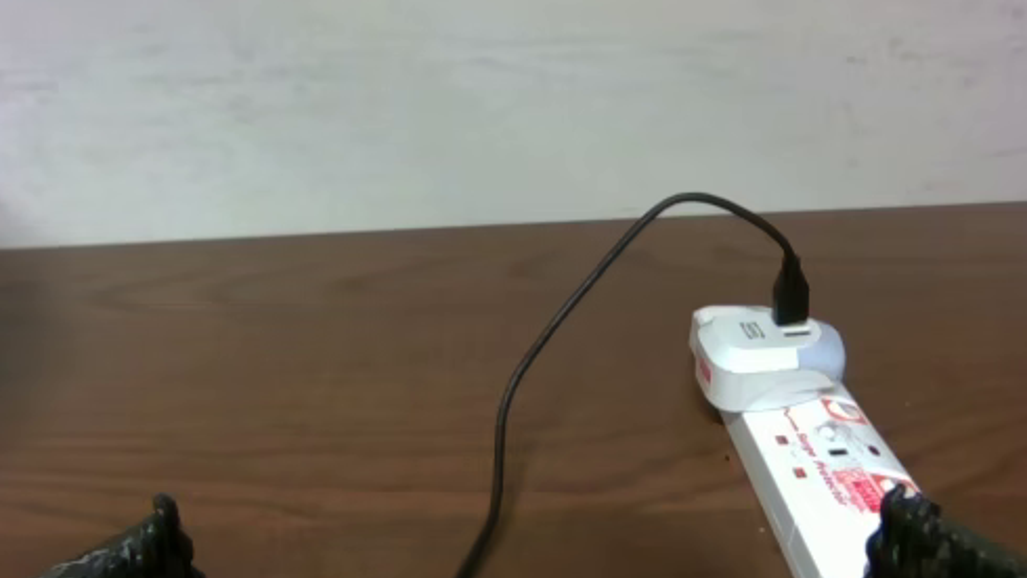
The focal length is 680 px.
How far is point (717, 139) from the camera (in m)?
0.579
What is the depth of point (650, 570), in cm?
28.7
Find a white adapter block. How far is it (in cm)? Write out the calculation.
Position in the image: (824, 468)
Edges: (771, 528), (904, 469)
Size in the image = √((904 - 771)² + (528 - 469)²) = 145 px
Physical size ≈ 6.4 cm
Depth = focal length × physical size / size in the image = 680 × 6.4 / 145 = 30.0 cm
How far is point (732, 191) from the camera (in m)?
0.603
